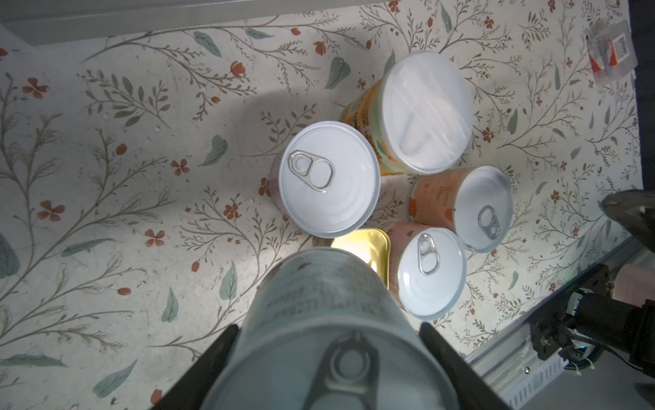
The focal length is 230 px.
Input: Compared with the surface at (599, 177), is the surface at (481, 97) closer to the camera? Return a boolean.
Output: true
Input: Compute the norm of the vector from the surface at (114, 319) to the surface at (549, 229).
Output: The segment joining the surface at (114, 319) and the surface at (549, 229) has a length of 0.522 metres.
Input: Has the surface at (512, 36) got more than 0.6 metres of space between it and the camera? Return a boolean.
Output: false
